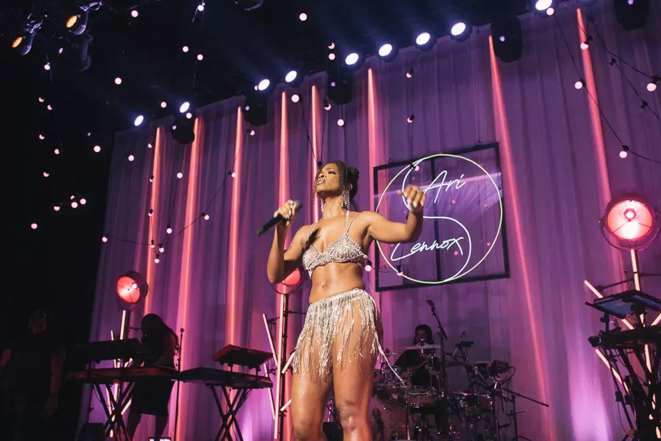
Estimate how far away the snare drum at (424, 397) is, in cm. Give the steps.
Edge pixels: (408, 397), (440, 397)
True size ≈ 26.5 cm
Size in pixels = 440 - 408 = 32 px
Focal length ≈ 610 px
Distance from the camera = focal length * true size / size in pixels = 610 * 26.5 / 32 = 505.2 cm
